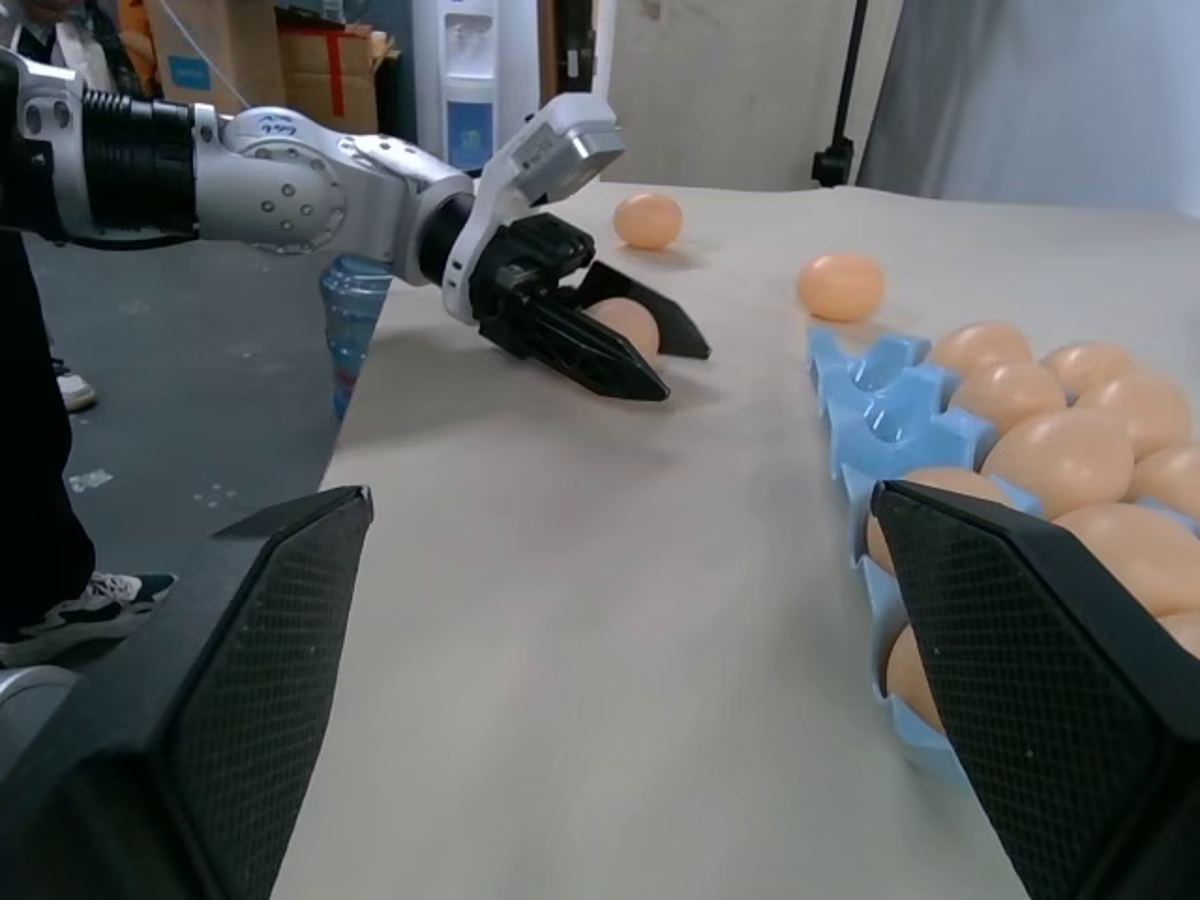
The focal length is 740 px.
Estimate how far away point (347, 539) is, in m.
0.095
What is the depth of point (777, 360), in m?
0.402
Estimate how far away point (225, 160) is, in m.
0.320
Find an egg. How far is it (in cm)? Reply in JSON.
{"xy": [839, 285], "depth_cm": 44.1}
